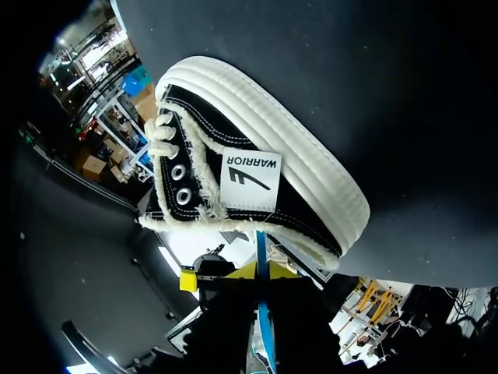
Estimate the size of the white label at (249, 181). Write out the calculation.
Actual span ≈ 3.4 cm
Edges: (246, 209), (253, 151)
Span in pixels = √((253 − 246)² + (209 − 151)²) = 58 px
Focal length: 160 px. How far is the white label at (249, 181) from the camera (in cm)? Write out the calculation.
Distance = focal length × actual span ÷ span in pixels = 160 × 3.4 ÷ 58 = 9.4 cm
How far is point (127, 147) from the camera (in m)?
1.840
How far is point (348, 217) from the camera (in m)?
0.097
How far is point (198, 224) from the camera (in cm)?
9.0
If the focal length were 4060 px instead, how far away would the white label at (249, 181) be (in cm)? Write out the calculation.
Distance = focal length × actual span ÷ span in pixels = 4060 × 3.4 ÷ 58 = 238.0 cm
